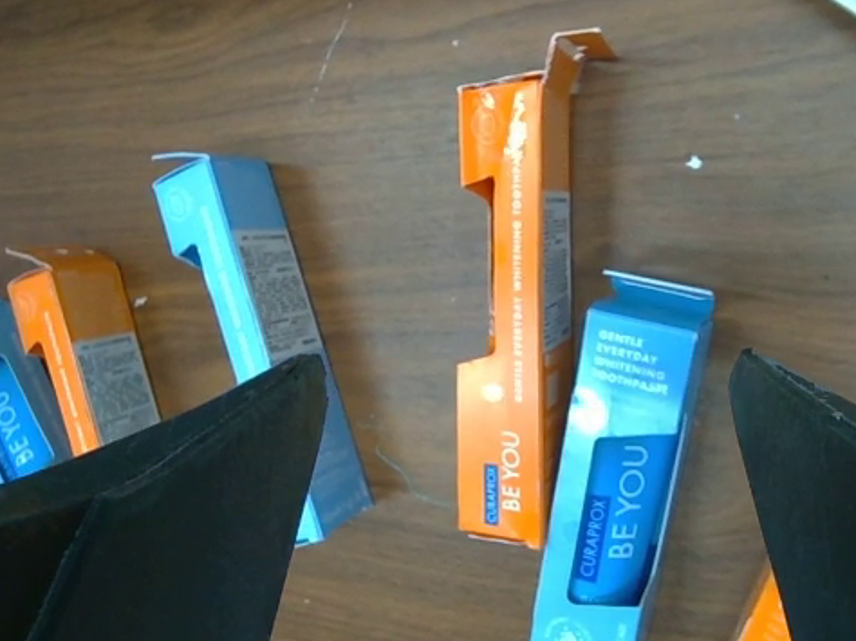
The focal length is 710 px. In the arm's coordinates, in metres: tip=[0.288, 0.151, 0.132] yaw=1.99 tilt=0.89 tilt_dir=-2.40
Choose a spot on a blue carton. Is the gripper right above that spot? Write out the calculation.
Blue carton: at (645, 334)
Going straight down, the gripper lands at: (627, 326)
Gap right in the picture: about 0.005 m
Gap up in the picture: about -0.002 m
Picture right, in the arm's axes = (cos(yaw), sin(yaw)) = (cos(1.99), sin(1.99)) = (-0.407, 0.913)
Picture up, in the arm's axes = (-sin(yaw), cos(yaw)) = (-0.913, -0.407)
Move = gap right * picture right + gap up * picture up = 0.005 * (-0.407, 0.913) + (-0.002) * (-0.913, -0.407) = (0.000, 0.005) m
New position = tip + move = (0.288, 0.151) + (0.000, 0.005) = (0.288, 0.156) m
Distance to move = sqrt(0.000^2 + 0.005^2) = 0.005 m
Lined up (within 0.02 m)? 0.005 < 0.02, so yes
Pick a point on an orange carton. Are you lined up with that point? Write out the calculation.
Orange carton: at (511, 118)
Going straight down, the gripper lands at: (627, 326)
Gap right in the picture: about -0.037 m
Gap up in the picture: about 0.068 m
Picture right, in the arm's axes = (cos(yaw), sin(yaw)) = (cos(1.99), sin(1.99)) = (-0.407, 0.913)
Picture up, in the arm's axes = (-sin(yaw), cos(yaw)) = (-0.913, -0.407)
Move = gap right * picture right + gap up * picture up = -0.037 * (-0.407, 0.913) + 0.068 * (-0.913, -0.407) = (-0.047, -0.061) m
New position = tip + move = (0.288, 0.151) + (-0.047, -0.061) = (0.241, 0.090) m
Distance to move = sqrt((-0.047)^2 + (-0.061)^2) = 0.077 m
Lined up (within 0.02 m)? 0.077 >= 0.02, so no
